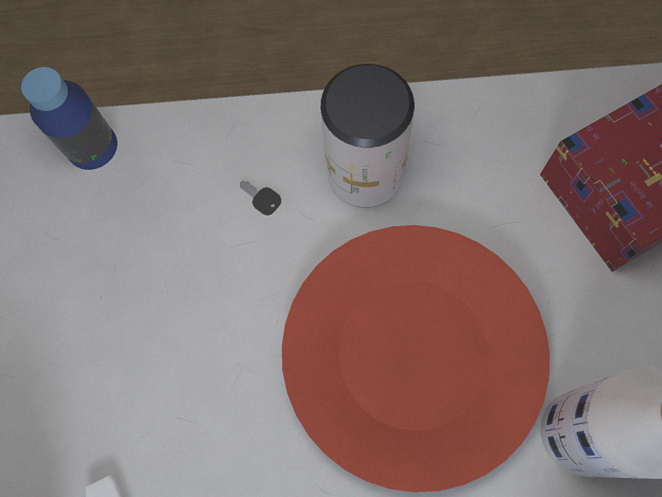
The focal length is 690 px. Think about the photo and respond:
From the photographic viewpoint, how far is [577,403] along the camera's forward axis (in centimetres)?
44.4

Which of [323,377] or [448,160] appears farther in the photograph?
[448,160]

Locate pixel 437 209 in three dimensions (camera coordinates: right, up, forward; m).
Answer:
(0.090, 0.033, 0.581)

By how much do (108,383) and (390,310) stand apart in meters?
0.23

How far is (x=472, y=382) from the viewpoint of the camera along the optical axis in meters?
0.53

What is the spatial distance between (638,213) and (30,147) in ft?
1.68

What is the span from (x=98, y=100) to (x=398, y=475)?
109.7 cm

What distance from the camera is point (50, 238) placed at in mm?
586

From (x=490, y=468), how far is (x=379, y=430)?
85 millimetres

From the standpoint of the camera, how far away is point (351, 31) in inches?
54.59

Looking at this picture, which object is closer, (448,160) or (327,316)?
(327,316)

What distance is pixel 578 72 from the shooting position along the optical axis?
61.6cm

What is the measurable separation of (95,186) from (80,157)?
0.03m

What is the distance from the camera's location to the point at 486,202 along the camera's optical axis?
0.58 meters

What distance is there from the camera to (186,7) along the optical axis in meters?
1.42

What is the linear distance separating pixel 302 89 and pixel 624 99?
2.716 ft

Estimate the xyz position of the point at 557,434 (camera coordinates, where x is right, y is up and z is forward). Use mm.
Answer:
(158, -130, 478)

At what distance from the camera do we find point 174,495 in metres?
0.52

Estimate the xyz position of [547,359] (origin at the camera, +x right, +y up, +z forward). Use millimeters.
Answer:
(165, -84, 522)

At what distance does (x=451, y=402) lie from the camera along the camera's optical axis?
52.7 centimetres
